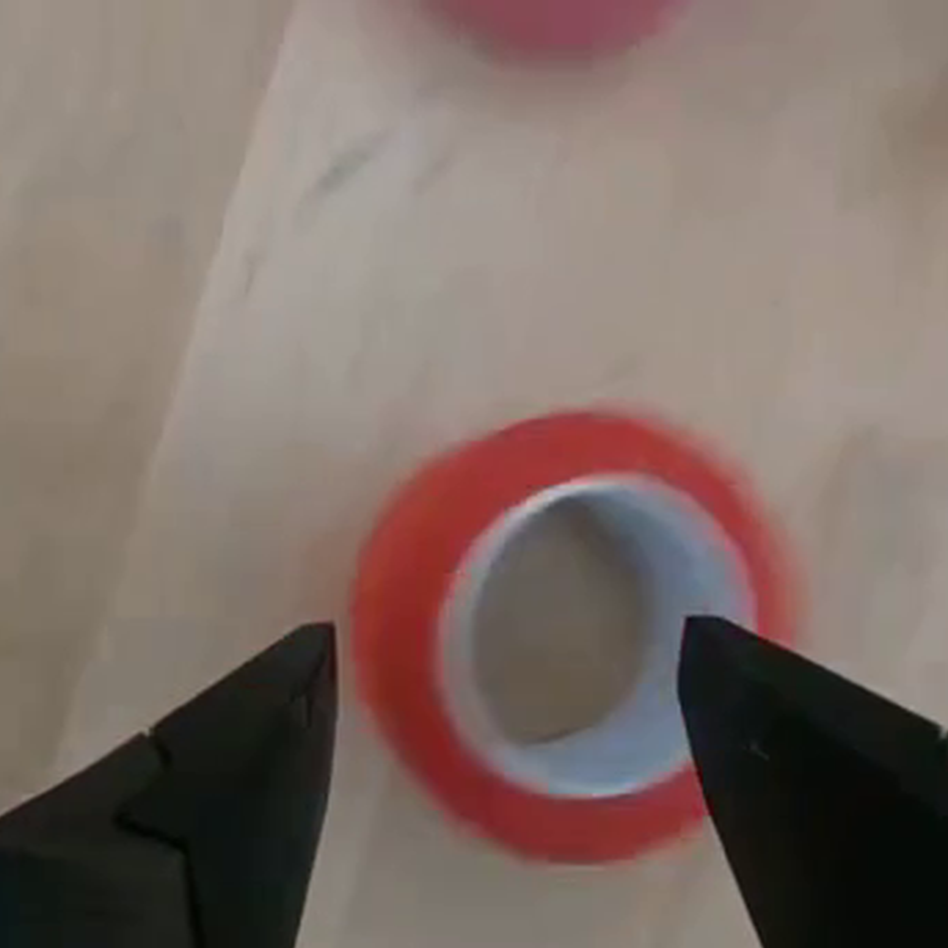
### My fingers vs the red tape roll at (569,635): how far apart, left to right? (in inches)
right: 0.5 inches

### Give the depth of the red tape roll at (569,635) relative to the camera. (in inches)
~5.8 inches

